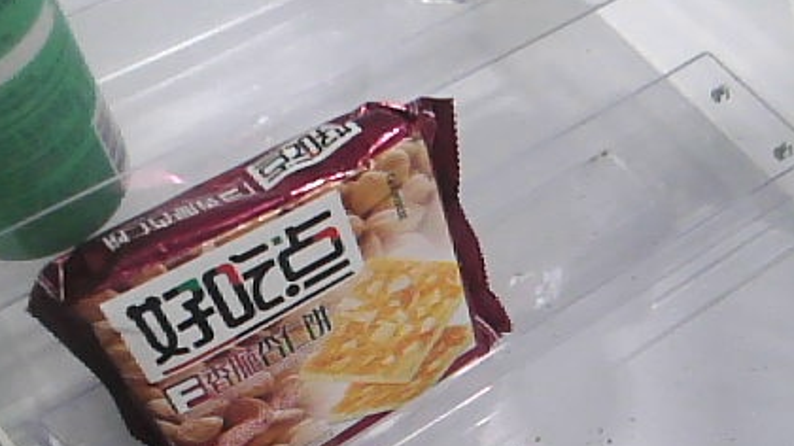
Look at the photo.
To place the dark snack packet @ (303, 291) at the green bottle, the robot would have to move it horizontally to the left in the image.
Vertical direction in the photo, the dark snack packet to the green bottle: up.
